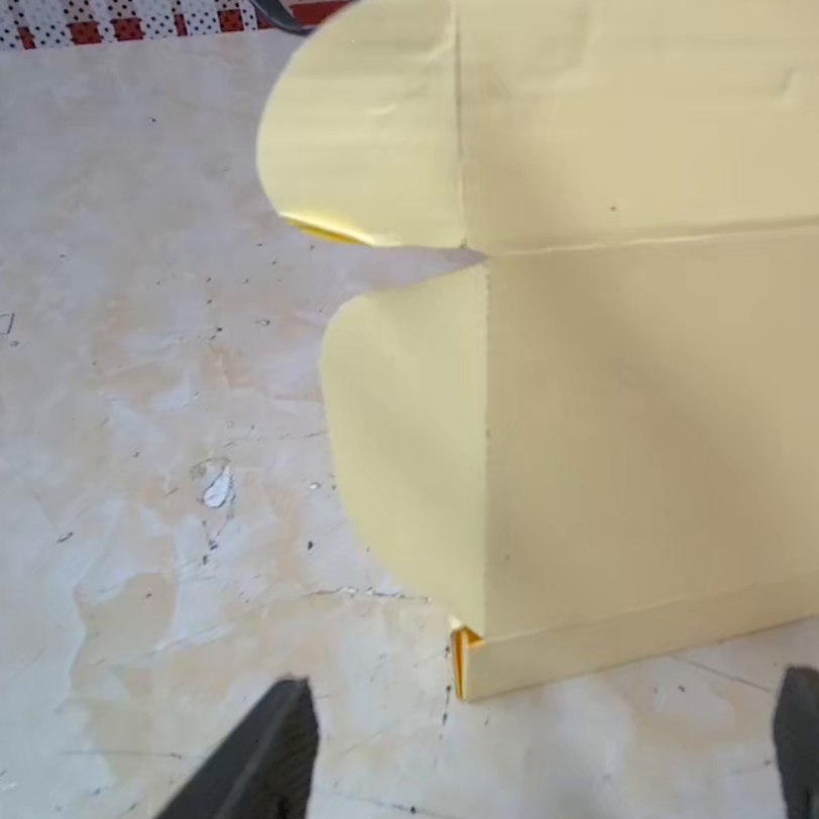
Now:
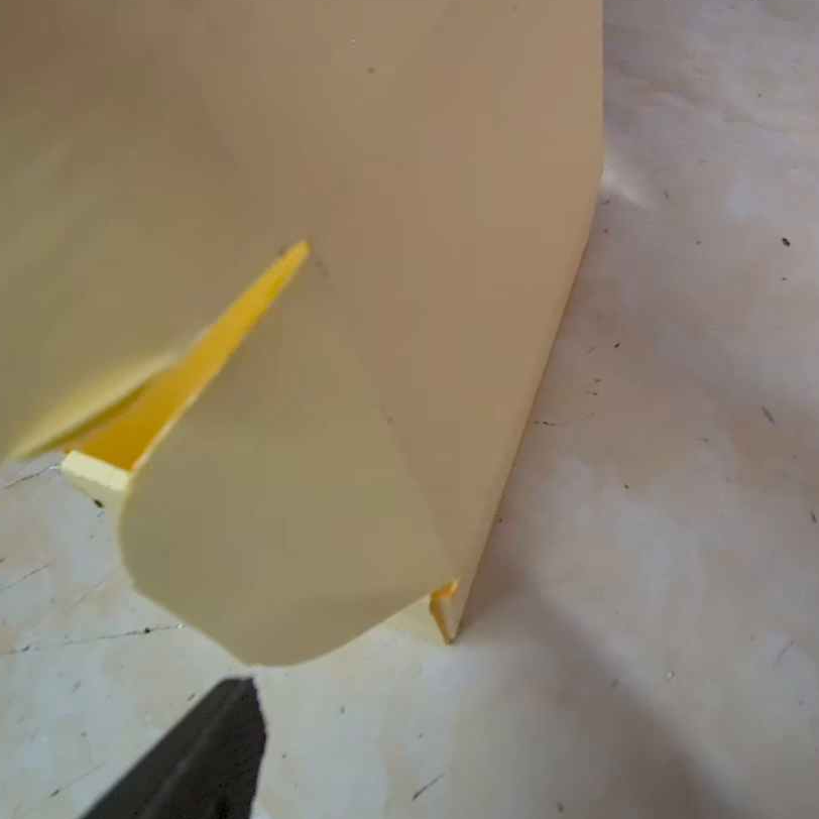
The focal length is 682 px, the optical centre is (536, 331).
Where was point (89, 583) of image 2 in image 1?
[363, 731]
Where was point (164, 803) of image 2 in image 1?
on the gripper
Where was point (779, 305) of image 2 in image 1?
out of view
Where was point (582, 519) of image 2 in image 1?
out of view
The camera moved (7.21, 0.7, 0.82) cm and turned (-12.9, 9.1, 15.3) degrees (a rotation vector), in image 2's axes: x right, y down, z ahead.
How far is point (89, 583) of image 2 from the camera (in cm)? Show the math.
In image 1: (363, 731)
Lens distortion: small, but non-square pixels can throw off triangulation
Depth ≈ 19.3 cm
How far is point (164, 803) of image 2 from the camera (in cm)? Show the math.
In image 1: it moves with the camera, so can't triangulate
Depth ≈ 7.1 cm
